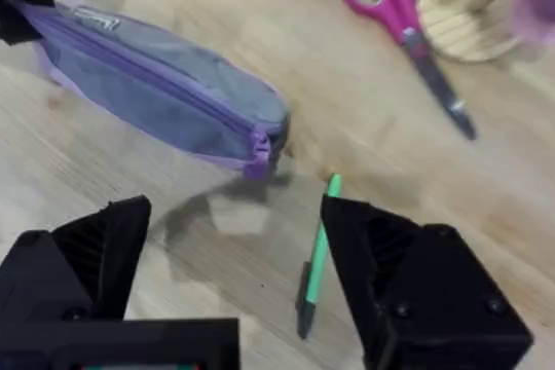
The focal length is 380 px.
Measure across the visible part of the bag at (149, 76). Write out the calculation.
Actual span: about 7.6 cm
Endpoints: (129, 121), (169, 33)
Apparent span = sqrt((169 - 129)^2 + (121 - 33)^2) = 97 px
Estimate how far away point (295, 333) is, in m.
0.333
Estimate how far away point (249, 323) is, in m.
0.333
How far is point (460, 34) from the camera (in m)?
0.332
